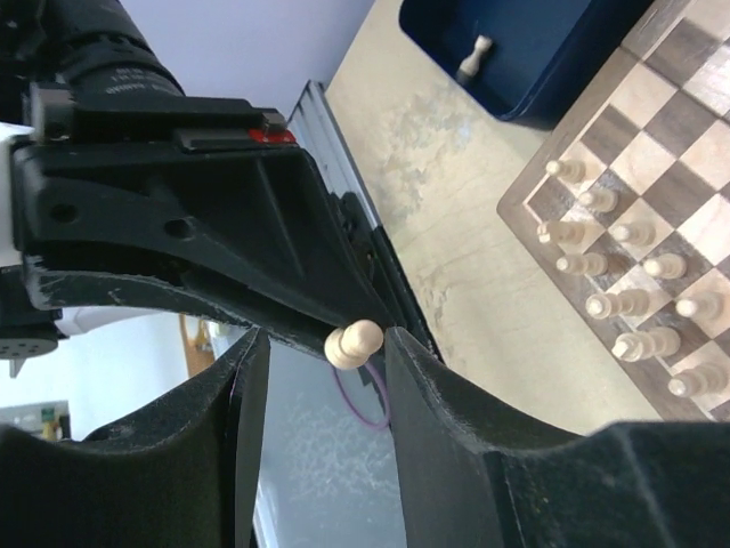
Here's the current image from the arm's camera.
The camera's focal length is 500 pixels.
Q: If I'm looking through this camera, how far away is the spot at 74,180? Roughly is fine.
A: approx. 0.14 metres
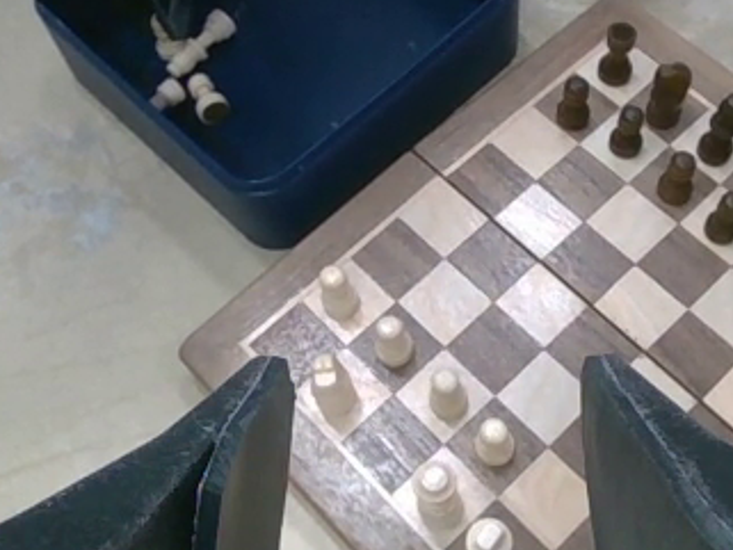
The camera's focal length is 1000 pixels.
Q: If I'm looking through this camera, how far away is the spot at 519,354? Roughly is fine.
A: approx. 0.42 metres
